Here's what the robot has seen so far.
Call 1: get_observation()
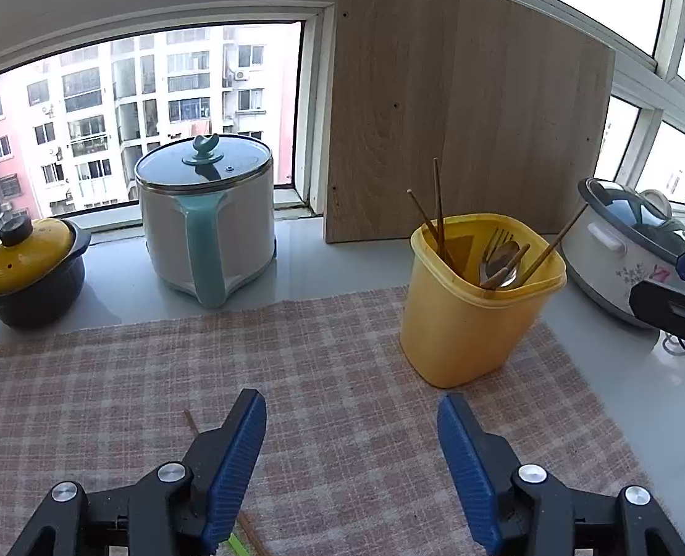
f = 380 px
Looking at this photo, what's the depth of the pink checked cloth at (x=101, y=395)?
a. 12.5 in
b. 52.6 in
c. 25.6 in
a
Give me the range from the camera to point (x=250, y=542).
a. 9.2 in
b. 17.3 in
a
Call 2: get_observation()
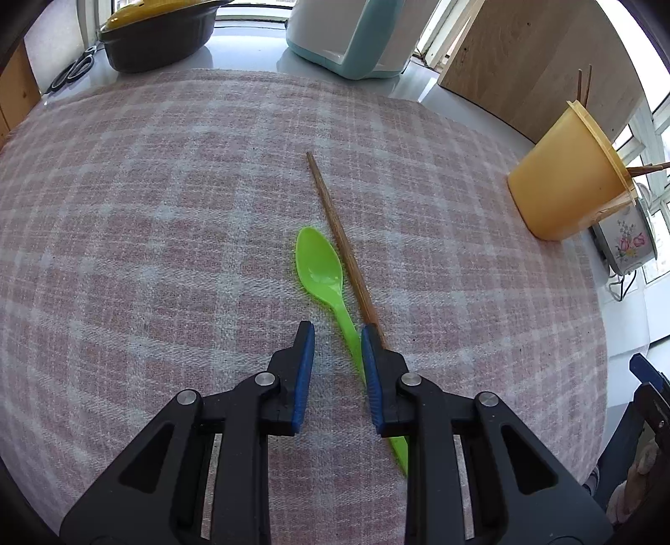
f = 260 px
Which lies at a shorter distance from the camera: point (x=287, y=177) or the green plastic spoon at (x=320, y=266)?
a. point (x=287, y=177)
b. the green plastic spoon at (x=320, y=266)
b
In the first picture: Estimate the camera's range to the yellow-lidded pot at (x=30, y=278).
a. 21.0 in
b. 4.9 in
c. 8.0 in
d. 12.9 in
d
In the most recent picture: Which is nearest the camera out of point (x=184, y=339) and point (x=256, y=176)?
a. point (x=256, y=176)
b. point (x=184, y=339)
b
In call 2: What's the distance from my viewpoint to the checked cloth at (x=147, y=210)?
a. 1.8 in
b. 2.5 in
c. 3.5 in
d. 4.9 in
d
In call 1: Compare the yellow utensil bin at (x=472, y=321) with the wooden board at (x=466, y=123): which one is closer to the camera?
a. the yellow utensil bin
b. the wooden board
a
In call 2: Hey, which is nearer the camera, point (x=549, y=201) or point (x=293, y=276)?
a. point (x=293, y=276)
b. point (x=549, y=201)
a
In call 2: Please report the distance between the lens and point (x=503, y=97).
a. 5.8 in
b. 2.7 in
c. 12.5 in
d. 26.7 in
c
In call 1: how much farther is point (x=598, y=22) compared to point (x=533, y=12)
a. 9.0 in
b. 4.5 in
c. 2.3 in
b
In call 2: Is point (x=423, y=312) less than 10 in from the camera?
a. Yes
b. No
a
